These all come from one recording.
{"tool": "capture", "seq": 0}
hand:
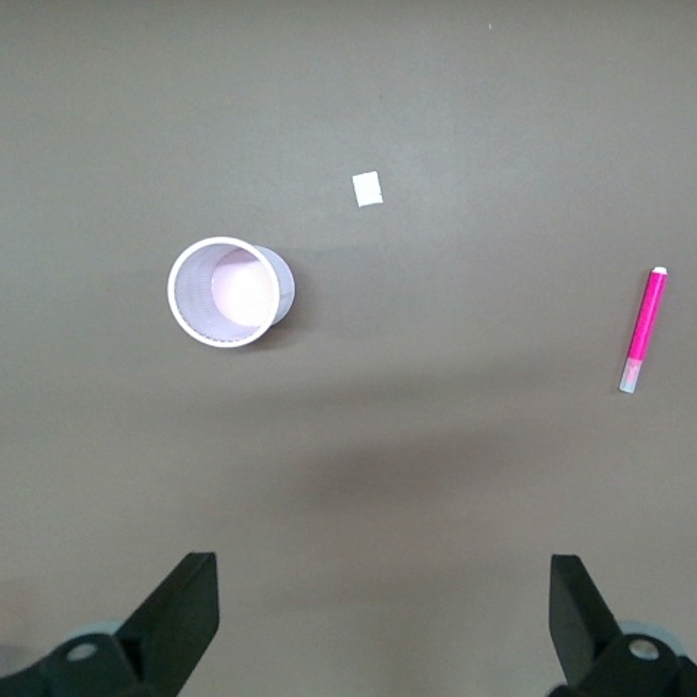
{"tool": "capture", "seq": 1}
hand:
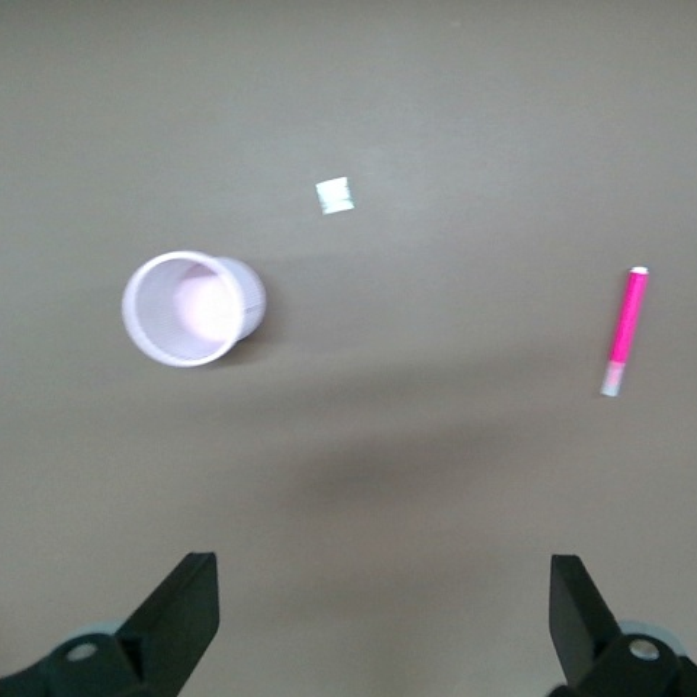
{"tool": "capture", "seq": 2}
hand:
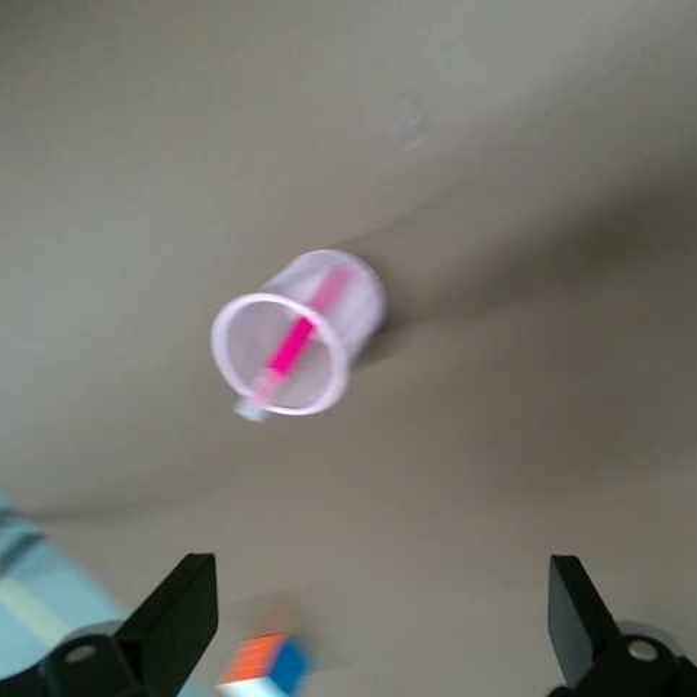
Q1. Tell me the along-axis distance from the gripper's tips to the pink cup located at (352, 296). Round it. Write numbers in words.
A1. twenty-three centimetres

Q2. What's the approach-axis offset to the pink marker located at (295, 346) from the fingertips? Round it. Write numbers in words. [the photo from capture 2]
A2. twenty-four centimetres

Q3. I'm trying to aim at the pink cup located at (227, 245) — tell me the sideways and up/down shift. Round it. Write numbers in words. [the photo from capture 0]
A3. left: fifteen centimetres and up: thirteen centimetres

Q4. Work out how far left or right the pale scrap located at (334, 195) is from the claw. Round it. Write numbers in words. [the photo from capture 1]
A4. left: seven centimetres

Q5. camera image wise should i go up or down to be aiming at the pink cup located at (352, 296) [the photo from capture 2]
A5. up

